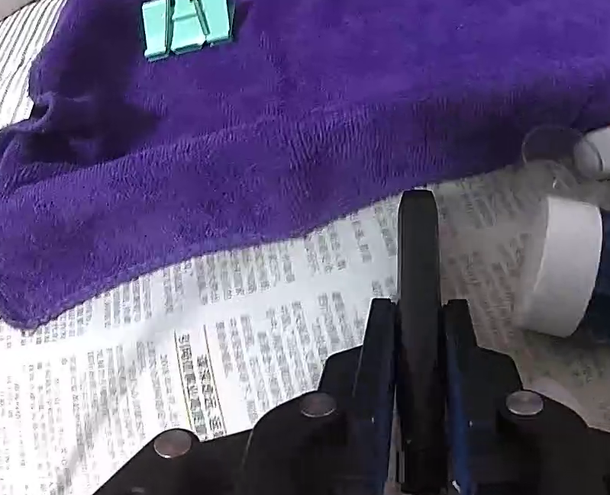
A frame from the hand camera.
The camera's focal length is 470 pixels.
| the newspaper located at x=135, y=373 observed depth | 137 mm. |
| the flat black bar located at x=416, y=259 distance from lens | 113 mm. |
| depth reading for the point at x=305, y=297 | 138 mm. |
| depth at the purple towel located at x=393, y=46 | 174 mm. |
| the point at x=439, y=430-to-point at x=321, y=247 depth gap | 48 mm. |
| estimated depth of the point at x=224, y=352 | 135 mm. |
